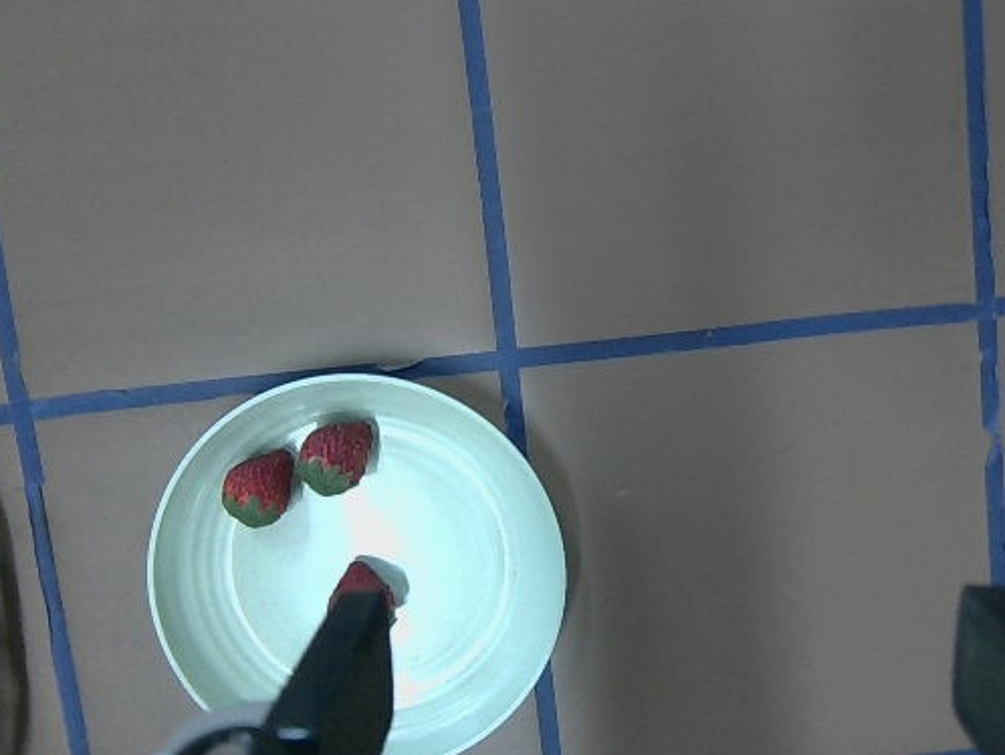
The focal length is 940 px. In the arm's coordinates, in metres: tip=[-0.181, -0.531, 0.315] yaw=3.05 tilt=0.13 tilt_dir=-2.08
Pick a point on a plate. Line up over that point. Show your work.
Plate: at (469, 513)
Where the gripper would land: (609, 408)
Gap right in the picture ≈ -0.071 m
Gap up in the picture ≈ -0.051 m
Picture right, in the arm's axes = (cos(yaw), sin(yaw)) = (cos(3.05), sin(3.05)) = (-0.996, 0.091)
Picture up, in the arm's axes = (-sin(yaw), cos(yaw)) = (-0.091, -0.996)
Move = gap right × picture right + gap up × picture up = -0.071 × (-0.996, 0.091) + (-0.051) × (-0.091, -0.996) = (0.075, 0.044) m
Target = tip + move = (-0.181, -0.531) + (0.075, 0.044) = (-0.106, -0.487) m
Distance to move = √(0.075² + 0.044²) = 0.087 m
Lined up before the move (within 0.02 m)? 0.087 ≥ 0.02, so no
